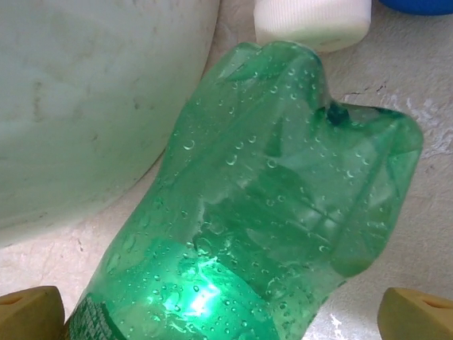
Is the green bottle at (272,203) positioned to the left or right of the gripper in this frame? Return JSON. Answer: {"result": "right"}
